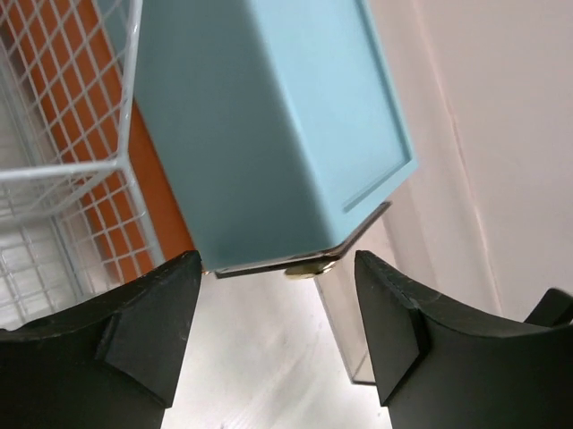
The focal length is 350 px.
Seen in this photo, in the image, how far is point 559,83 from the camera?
453mm

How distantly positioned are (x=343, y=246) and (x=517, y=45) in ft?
1.64

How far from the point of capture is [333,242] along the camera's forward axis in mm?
125

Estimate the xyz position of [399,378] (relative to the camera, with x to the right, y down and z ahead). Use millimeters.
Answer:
(29, 41, 90)

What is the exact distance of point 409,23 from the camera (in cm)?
52.6

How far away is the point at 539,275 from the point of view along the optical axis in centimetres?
51.8

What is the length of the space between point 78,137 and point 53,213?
0.05 m

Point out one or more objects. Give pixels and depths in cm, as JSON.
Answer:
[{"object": "teal drawer cabinet", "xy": [269, 117], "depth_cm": 12.0}]

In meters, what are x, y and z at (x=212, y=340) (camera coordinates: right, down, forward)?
(-0.056, 0.089, 0.256)

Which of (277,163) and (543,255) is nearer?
(277,163)

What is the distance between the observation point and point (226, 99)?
0.413 ft

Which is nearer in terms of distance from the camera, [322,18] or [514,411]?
[514,411]

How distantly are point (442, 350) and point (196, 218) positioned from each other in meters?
0.12

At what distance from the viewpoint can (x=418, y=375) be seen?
0.249 feet

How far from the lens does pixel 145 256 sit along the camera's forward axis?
160mm

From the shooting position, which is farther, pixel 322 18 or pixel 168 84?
pixel 322 18

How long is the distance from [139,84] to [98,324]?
0.11 metres

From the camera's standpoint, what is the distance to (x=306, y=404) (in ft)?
1.07
